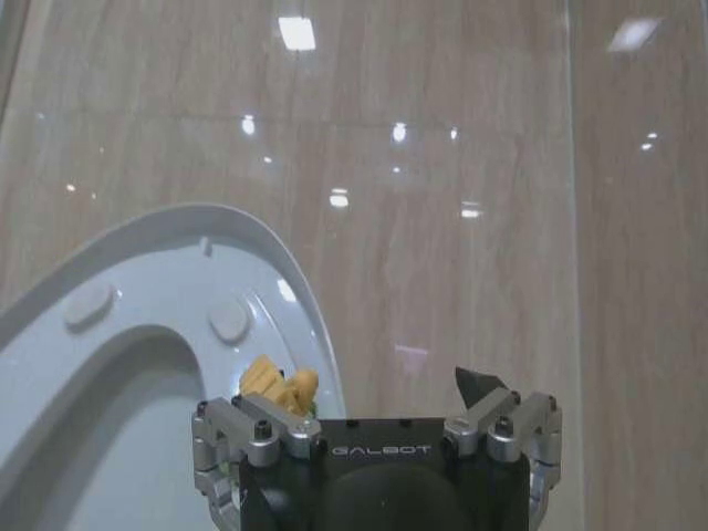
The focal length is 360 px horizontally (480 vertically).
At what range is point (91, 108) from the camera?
69.2 centimetres

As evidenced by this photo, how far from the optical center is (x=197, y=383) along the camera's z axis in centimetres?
31.2

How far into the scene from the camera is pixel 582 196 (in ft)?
1.81

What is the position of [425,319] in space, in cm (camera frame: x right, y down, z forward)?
(11.1, 5.9, 57.8)

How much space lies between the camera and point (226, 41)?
683mm

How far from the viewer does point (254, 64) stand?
2.195 feet

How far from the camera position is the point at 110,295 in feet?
1.02

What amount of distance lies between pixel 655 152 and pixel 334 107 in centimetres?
46.7

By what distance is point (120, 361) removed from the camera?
310 millimetres

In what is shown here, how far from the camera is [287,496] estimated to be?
0.11m

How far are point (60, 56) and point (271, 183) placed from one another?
1.682ft

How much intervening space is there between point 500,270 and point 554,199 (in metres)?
0.13

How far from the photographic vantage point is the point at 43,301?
329 mm

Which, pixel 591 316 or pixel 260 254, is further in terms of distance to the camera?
pixel 591 316

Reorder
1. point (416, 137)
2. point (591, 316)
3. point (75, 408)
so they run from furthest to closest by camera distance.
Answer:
1. point (416, 137)
2. point (591, 316)
3. point (75, 408)

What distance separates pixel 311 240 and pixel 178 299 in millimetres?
315

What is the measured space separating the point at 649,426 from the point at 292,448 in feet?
1.47

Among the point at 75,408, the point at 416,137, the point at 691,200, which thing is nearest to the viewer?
the point at 75,408

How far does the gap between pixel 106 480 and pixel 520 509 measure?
33.7 cm

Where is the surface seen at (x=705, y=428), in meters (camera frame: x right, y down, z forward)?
(0.323, 0.110, 0.325)

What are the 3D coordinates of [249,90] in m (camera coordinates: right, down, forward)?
(-0.201, -0.253, 0.662)

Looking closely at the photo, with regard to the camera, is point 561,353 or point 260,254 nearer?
point 260,254

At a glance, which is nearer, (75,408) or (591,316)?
(75,408)
